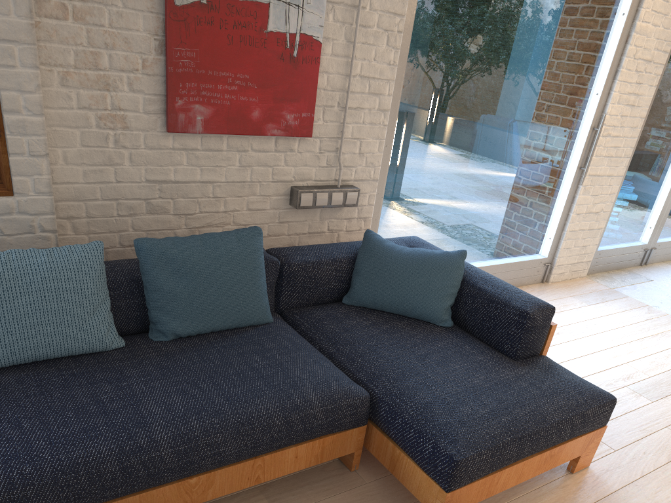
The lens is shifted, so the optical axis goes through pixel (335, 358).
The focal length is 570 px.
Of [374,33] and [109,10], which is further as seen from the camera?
[374,33]

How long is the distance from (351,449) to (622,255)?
422cm

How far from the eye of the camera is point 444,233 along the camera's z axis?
3962 mm

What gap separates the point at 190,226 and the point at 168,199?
0.57ft

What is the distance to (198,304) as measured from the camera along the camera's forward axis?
2.30 meters

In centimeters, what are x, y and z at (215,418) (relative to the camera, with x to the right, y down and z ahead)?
(-40, 20, 193)

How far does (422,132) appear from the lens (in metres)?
3.44

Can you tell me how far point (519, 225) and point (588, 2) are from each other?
147cm

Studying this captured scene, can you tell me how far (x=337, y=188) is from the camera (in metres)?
3.08

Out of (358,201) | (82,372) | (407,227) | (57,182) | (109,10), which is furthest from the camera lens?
(407,227)

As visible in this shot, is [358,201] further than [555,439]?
Yes

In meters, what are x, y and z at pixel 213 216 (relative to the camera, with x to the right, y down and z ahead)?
(-0.61, -0.70, 2.84)

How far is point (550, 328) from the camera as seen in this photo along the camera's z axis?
2.70 metres

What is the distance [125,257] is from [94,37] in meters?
0.91

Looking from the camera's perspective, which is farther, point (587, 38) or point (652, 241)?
point (652, 241)

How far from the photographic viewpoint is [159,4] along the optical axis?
2.28 m

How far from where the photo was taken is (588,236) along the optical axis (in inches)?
189

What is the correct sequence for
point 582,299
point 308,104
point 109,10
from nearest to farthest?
point 109,10, point 308,104, point 582,299

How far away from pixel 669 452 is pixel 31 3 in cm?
329

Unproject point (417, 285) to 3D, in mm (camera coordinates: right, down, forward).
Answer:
(393, -351, 2753)

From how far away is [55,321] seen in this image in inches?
78.9

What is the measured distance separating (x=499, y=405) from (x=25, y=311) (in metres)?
1.75

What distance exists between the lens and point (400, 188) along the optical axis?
11.6ft
